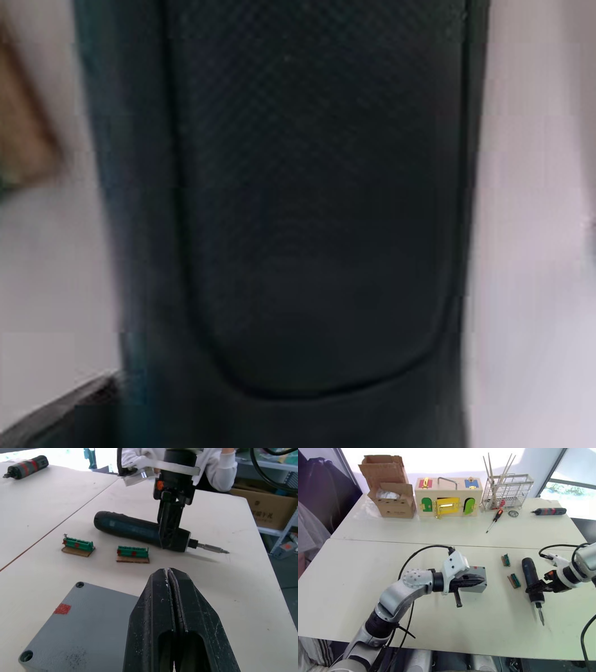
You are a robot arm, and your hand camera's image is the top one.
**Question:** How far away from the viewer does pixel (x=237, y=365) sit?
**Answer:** 3.2 in

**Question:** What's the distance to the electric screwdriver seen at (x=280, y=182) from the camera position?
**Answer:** 3.0 in

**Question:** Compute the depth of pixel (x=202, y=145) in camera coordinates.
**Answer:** 2.9 in

